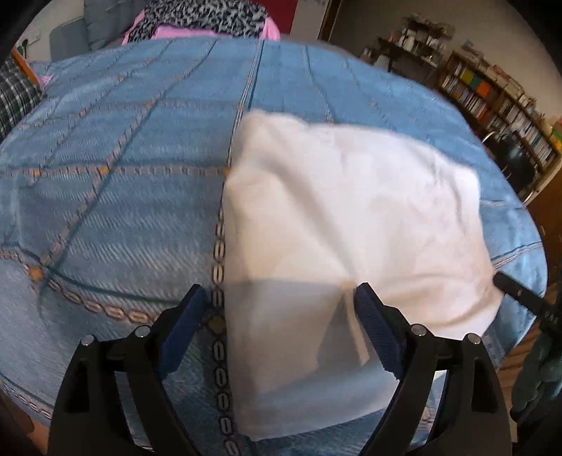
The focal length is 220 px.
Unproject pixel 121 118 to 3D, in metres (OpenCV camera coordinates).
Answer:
(-0.207, -0.149, 0.201)

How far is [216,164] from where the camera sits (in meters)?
0.188

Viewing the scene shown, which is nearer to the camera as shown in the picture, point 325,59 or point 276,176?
point 276,176

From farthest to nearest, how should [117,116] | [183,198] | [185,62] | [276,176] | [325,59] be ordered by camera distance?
1. [325,59]
2. [185,62]
3. [117,116]
4. [183,198]
5. [276,176]

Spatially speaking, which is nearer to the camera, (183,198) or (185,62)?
(183,198)

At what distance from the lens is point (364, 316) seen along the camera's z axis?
0.091m

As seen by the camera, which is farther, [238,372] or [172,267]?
[172,267]

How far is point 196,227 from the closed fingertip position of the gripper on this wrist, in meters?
0.072

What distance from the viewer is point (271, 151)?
0.435 ft

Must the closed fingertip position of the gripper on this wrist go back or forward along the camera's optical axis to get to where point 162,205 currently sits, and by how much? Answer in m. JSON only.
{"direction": "forward", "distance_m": 0.022}

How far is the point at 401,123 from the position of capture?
0.360 meters

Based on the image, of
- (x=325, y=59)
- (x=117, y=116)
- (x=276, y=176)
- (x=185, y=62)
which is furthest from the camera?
(x=325, y=59)

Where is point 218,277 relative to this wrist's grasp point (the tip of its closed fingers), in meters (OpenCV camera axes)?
(-0.038, -0.005, 0.002)

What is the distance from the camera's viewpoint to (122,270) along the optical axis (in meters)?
0.114

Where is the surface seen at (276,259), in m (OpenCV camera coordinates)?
(-0.001, 0.014, 0.105)

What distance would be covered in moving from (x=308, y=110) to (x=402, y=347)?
0.318 metres

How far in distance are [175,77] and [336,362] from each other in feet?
1.479

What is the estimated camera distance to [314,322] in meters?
0.095

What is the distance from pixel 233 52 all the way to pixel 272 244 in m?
0.547

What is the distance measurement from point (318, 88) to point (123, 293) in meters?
0.447

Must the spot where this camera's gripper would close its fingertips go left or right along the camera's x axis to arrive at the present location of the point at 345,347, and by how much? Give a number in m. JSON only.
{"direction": "right", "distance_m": 0.033}

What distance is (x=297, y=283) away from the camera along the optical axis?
101 mm

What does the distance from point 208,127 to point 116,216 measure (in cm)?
14.3

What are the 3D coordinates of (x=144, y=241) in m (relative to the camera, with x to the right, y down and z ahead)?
(-0.093, 0.007, 0.131)

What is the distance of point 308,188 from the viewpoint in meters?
0.123

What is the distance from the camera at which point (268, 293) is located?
0.098 m

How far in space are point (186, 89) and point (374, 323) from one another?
0.367 metres
